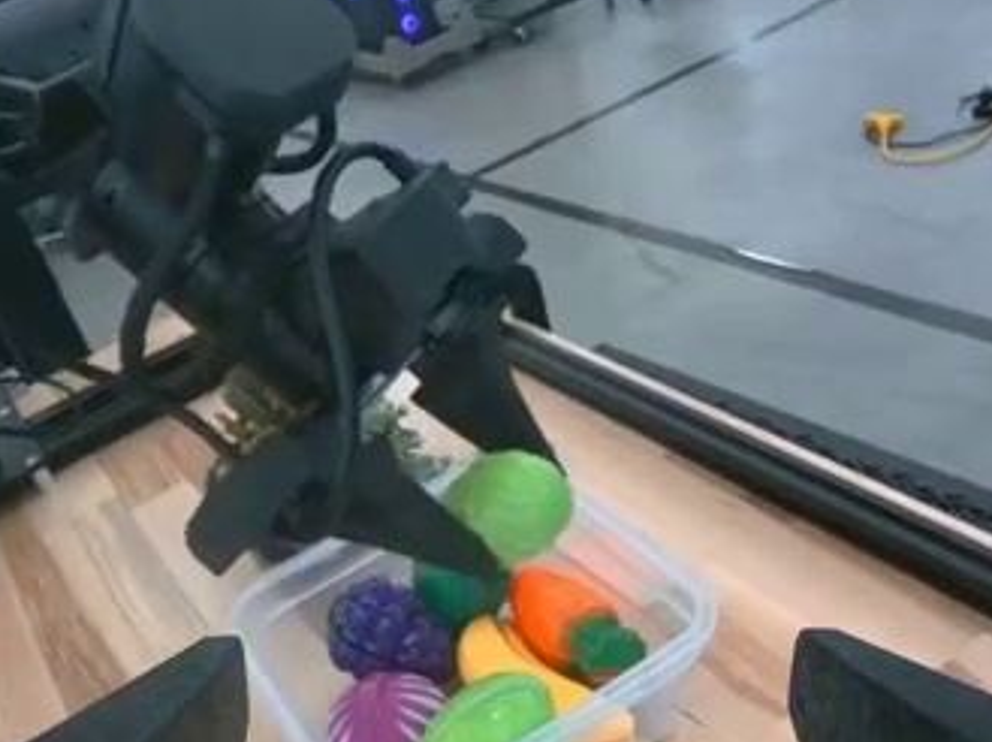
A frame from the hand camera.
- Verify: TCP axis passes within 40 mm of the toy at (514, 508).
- no
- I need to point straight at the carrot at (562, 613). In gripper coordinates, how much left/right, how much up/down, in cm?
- right by 4.8 cm and down by 14.4 cm
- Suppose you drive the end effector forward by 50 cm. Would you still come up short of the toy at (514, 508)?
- no
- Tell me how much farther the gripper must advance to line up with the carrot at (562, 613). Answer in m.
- 0.293 m
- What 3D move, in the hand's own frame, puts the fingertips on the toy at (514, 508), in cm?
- right by 2.1 cm, down by 7.5 cm and forward by 24.4 cm
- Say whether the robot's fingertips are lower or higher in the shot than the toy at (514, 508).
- lower
